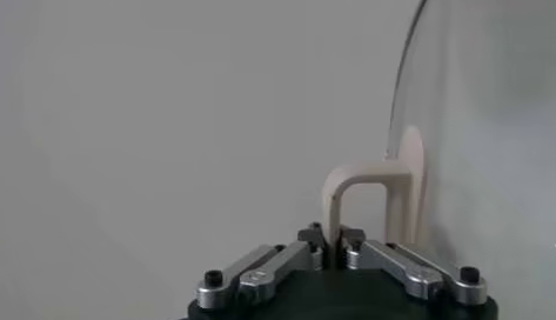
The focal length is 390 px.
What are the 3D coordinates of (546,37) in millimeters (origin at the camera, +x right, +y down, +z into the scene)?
(216, -99, 288)

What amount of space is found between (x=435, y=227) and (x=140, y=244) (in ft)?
1.695

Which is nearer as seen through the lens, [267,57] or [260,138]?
[267,57]

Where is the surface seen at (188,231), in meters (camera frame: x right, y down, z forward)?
(-0.159, 0.126, 0.713)

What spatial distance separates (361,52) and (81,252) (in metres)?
0.619

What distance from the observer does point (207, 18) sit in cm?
59.9

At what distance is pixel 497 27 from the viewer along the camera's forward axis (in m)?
0.370

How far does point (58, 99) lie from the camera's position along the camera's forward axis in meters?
0.668

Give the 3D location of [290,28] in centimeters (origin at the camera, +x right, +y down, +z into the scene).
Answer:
(2.0, -20.2, 58.9)

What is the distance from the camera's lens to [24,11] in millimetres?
640

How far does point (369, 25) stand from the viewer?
0.574 metres

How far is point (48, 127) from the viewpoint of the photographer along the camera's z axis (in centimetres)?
68.5

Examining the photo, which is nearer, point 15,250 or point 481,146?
point 481,146

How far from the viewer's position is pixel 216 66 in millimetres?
619

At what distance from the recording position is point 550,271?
28.9 centimetres

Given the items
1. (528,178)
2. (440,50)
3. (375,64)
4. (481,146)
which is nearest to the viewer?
(528,178)

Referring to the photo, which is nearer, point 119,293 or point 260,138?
point 260,138

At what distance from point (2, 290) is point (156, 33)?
1.927ft

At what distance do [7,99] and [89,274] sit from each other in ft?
1.130

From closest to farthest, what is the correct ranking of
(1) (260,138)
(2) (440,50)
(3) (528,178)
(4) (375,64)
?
(3) (528,178), (2) (440,50), (4) (375,64), (1) (260,138)

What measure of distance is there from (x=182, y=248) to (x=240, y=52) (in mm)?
368

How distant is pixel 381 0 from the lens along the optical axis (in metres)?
0.562

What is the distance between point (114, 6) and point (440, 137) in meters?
0.539
